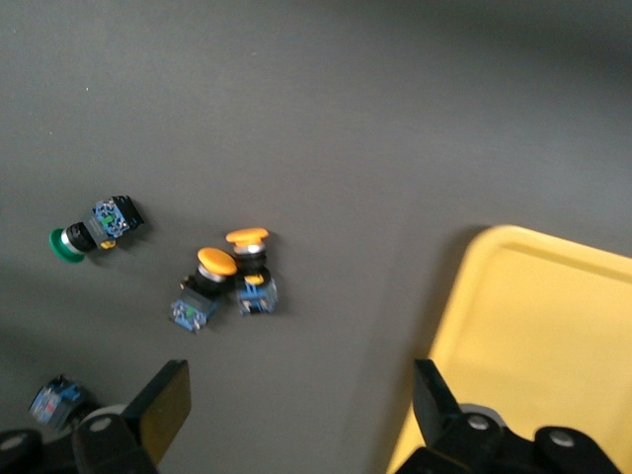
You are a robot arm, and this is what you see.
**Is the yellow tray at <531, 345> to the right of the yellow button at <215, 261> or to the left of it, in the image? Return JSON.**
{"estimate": "right"}

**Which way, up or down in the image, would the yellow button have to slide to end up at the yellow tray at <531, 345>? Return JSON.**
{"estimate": "down"}

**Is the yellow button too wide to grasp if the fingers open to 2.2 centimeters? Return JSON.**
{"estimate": true}

